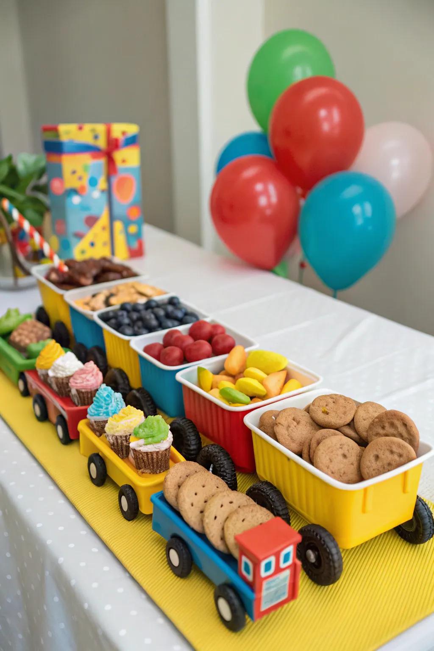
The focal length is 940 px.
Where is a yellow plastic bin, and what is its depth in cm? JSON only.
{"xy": [125, 466], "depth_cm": 121.1}
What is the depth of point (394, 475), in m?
1.113
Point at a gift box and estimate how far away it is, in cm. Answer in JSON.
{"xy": [94, 189], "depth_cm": 185.1}
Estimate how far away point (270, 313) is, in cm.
168.4
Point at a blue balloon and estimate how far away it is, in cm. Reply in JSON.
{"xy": [347, 226], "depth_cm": 180.4}
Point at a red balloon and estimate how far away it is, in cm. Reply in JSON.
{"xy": [255, 210], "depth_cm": 182.9}
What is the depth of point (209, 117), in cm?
247.7
